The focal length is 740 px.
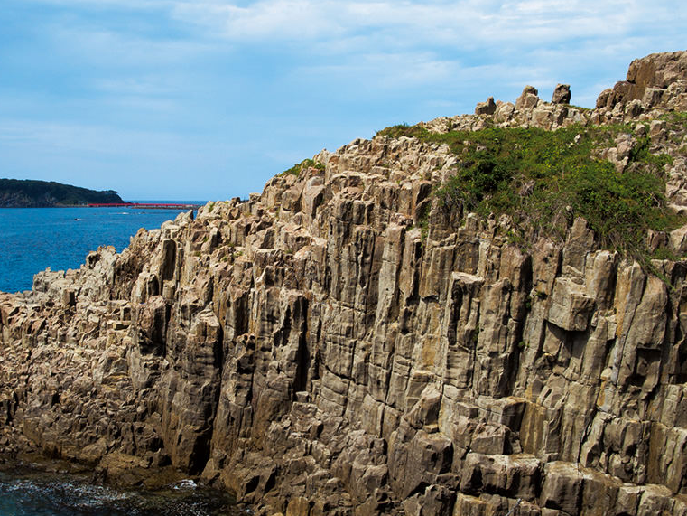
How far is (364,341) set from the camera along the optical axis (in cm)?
4006

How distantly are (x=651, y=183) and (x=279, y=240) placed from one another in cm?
2065

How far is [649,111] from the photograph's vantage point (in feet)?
149

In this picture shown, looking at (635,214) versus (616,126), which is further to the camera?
(616,126)

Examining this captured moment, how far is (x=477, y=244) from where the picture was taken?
38.1m

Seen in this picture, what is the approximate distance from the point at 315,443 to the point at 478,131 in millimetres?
21778

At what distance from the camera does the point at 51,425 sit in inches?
1768

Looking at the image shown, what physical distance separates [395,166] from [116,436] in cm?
2398

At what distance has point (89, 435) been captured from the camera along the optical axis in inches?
1736

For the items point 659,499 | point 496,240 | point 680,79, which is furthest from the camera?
point 680,79

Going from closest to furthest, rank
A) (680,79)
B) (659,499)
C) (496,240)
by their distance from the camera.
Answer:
(659,499) < (496,240) < (680,79)

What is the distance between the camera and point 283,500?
38092 millimetres

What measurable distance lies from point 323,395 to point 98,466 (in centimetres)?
1447

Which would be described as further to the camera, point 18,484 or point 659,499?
point 18,484

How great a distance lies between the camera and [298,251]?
44742 mm

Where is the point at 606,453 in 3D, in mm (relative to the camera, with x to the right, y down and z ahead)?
(11685, 8792, 33678)

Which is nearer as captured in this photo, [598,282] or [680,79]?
[598,282]

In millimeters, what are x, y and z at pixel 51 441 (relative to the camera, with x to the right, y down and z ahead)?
(-18409, 11488, 44262)

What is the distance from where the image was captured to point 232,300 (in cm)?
4360

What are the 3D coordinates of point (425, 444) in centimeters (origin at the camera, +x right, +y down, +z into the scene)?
(390, 895, 3532)

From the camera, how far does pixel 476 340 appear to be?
36.4m

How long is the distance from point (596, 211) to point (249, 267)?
64.7ft

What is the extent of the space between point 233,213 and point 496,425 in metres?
25.7
